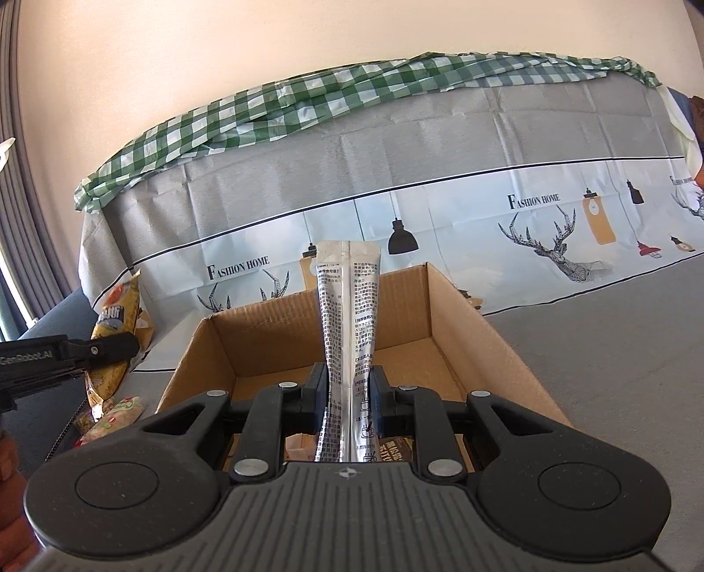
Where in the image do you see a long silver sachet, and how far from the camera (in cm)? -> column 350, row 308, 15.8 cm
